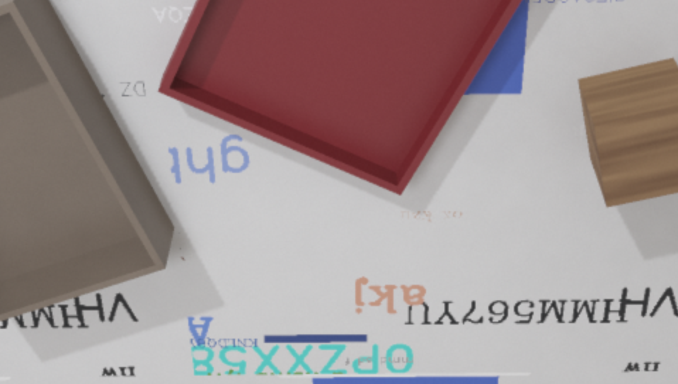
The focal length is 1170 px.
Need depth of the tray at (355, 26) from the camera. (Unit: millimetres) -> Somewhere near 434 millimetres.
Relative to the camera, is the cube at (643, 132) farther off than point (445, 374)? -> No
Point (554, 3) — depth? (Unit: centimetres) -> About 43.3 centimetres.
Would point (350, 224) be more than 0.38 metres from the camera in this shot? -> Yes
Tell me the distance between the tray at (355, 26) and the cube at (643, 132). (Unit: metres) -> Estimated: 0.111 metres.
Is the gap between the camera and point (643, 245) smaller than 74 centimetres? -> Yes
